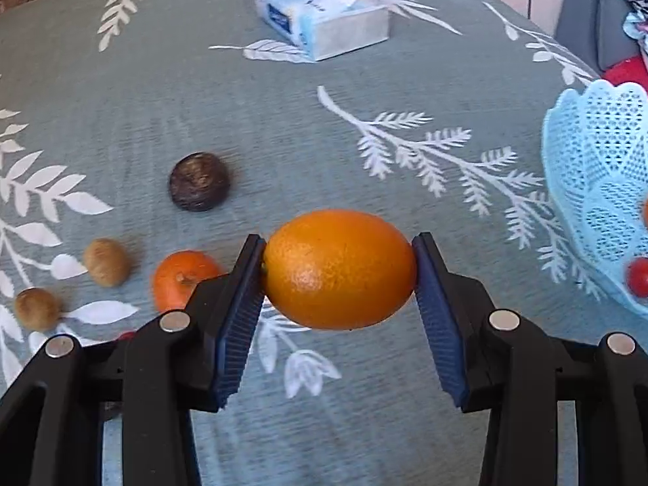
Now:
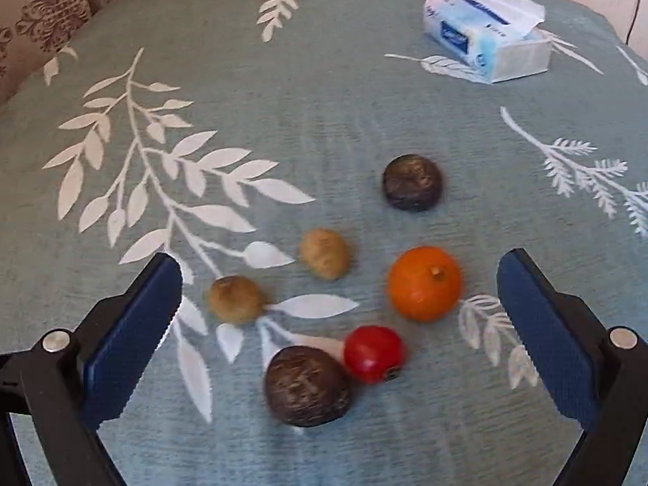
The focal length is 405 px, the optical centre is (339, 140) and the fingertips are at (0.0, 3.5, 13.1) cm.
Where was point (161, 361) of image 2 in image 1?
out of view
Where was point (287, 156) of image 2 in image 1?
[95, 168]
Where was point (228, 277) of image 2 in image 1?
[28, 290]
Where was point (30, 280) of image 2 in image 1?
out of view
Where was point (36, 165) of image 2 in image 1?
out of view
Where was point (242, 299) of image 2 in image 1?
[34, 310]
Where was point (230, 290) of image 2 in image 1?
[25, 302]
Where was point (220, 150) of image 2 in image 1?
[43, 169]
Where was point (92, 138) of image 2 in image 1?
out of view
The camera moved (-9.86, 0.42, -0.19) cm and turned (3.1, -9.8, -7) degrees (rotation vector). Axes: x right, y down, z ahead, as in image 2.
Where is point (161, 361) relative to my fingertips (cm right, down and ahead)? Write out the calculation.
Same point in image 1: out of view, so can't triangulate
Depth ~ 16.7 cm
Right of the camera ~ -8.9 cm
Down from the camera ~ 11.1 cm
From the fingertips = (right, down, depth) - fingertips = (-8.9, 11.1, 16.7) - (0.0, 3.5, 13.1) = (-8.9, 7.6, 3.6) cm
If I closed now, would that point be between the fingertips? no
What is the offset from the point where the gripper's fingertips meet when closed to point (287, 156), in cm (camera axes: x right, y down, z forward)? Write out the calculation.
Same point in image 1: (95, 168)
Lens distortion: too large to triangulate
Depth ~ 28.8 cm
Right of the camera = (x - centre x) * depth / focal length = (287 - 339) * 28.8 / 405 = -3.7 cm
Down from the camera = (y - centre y) * depth / focal length = (156 - 140) * 28.8 / 405 = 1.1 cm
From the fingertips = (right, down, depth) - fingertips = (-3.7, 1.1, 28.8) - (0.0, 3.5, 13.1) = (-3.7, -2.4, 15.7) cm
If I closed now, would that point be between the fingertips? no
